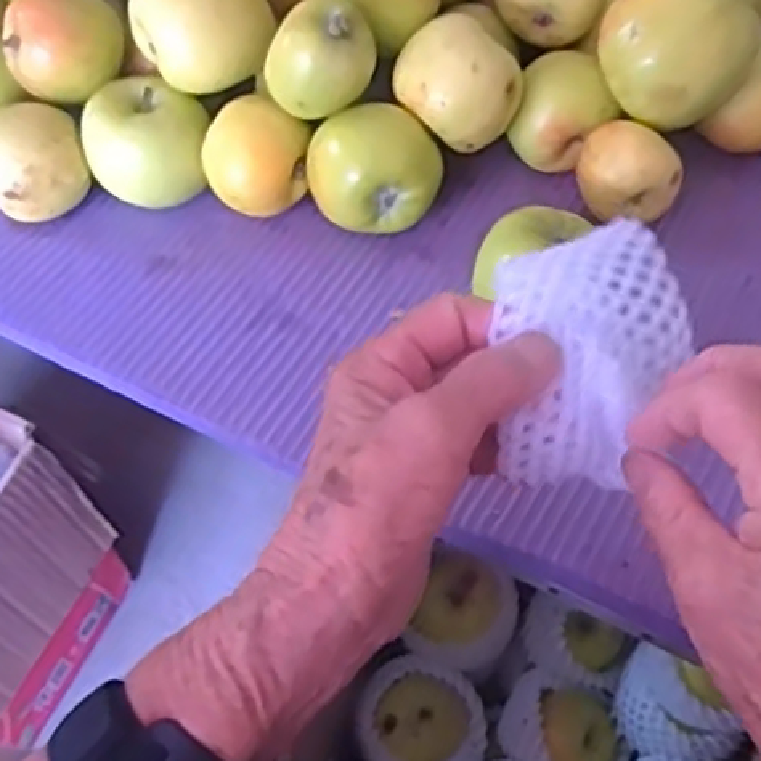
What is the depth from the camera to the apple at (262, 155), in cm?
48.8
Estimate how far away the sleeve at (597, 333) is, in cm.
32.4
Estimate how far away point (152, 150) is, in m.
0.471
